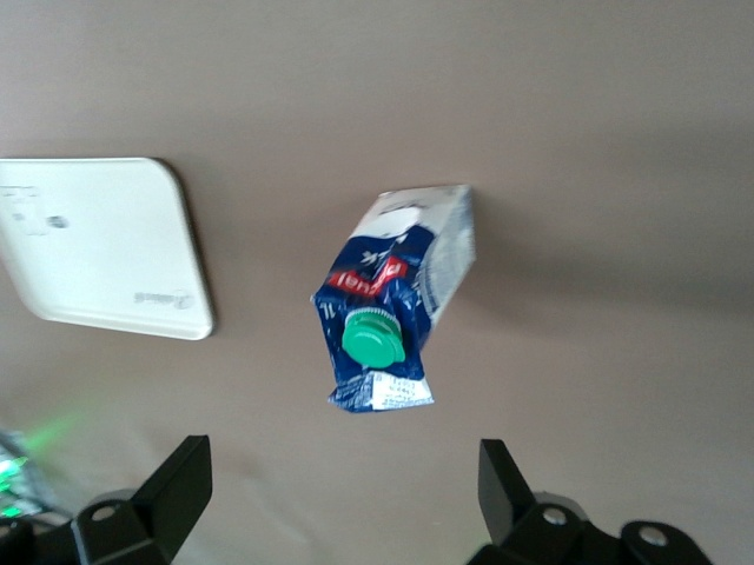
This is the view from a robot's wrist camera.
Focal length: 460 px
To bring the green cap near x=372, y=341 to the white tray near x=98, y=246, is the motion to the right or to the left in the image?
left
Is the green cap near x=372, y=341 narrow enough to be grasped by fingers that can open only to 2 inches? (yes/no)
yes
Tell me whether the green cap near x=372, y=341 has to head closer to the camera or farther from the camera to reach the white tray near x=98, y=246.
farther
